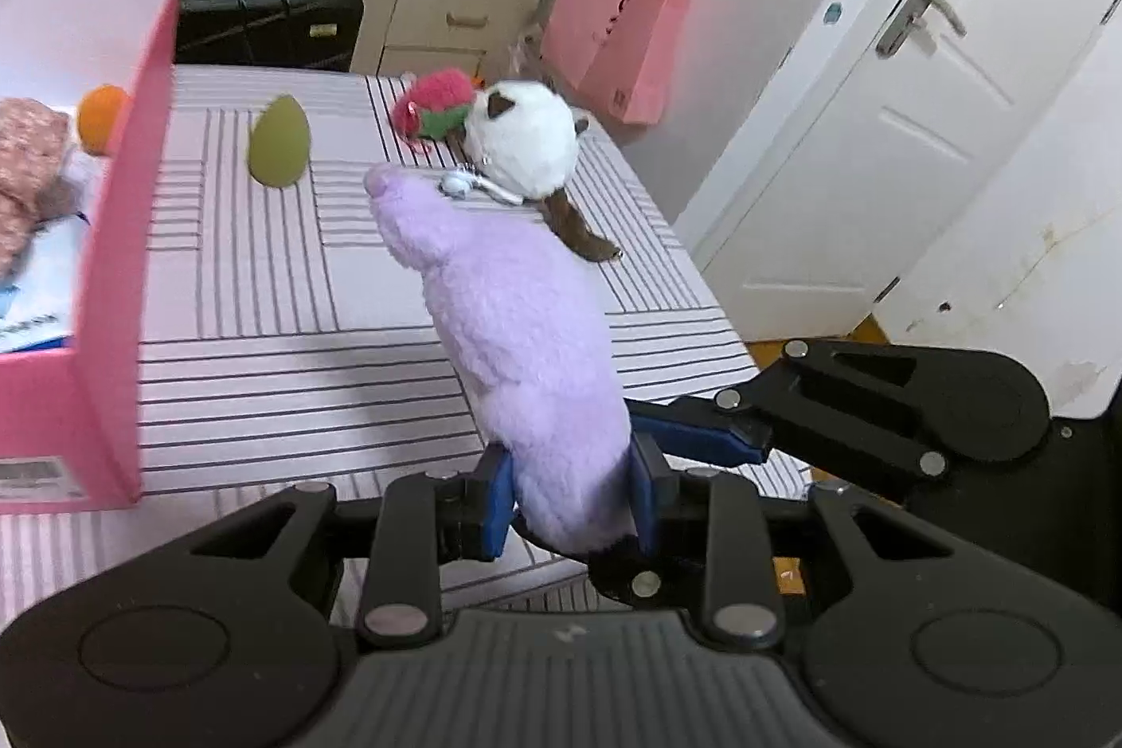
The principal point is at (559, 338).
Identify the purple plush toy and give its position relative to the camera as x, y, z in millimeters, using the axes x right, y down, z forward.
[-9, 7, 144]
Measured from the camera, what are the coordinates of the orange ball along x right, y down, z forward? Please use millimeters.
[-266, -110, 251]
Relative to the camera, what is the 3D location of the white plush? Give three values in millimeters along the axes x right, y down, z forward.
[-28, -103, 367]
